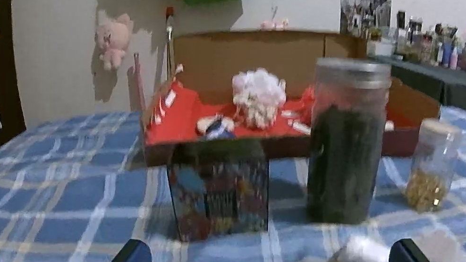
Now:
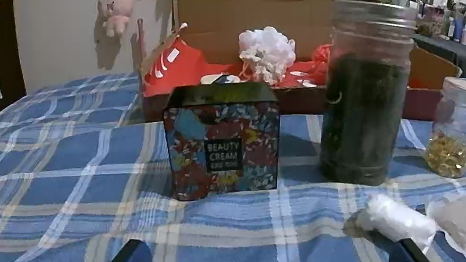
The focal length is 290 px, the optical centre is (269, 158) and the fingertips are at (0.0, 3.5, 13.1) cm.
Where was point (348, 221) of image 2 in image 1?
[330, 259]
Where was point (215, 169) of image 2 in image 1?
[213, 216]
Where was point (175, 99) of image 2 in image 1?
[177, 156]
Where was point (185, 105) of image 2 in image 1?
[186, 162]
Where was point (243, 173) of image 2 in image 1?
[238, 219]
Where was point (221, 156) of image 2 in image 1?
[218, 205]
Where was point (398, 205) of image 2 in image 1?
[375, 243]
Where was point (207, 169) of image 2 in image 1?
[206, 216]
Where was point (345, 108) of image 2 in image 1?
[327, 159]
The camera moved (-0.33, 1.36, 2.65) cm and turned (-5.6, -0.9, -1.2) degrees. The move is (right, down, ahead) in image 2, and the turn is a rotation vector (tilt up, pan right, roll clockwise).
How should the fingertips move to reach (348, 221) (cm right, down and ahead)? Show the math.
In image 1: (330, 259)
Lens distortion: too large to triangulate
Estimated depth: about 17.0 cm
Right of the camera: about 4.8 cm
Down from the camera: about 3.8 cm
Offset = (right, down, depth) - fingertips = (4.8, 3.8, 17.0) - (0.0, 3.5, 13.1) = (4.8, 0.3, 3.9) cm
Is that point where the fingertips would close? no
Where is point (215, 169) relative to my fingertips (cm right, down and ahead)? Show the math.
In image 1: (213, 216)
Lens distortion: small
Without the rotation = (213, 216) rotated by (5.6, 0.9, 1.2) degrees = (218, 186)
Parallax in y = 186 - 169 = 17 px
Pixels from centre = 186 - 158 = 28 px
Depth = (focal length * move down - pixels from centre * move ahead) / parallax = (290 * 1.36 - 28 * 2.65) / 17 = (394.4 - 74.2) / 17 = 320.2 / 17 = 18.8 cm
Right of the camera = (x - centre x) * depth / focal length = (215 - 269) * 18.8 / 290 = -3.5 cm
Down from the camera = (y - centre y) * depth / focal length = (169 - 158) * 18.8 / 290 = 0.7 cm
Offset = (right, down, depth) - fingertips = (-3.5, 0.7, 18.8) - (0.0, 3.5, 13.1) = (-3.5, -2.8, 5.7) cm
Is that point where the fingertips would close? no
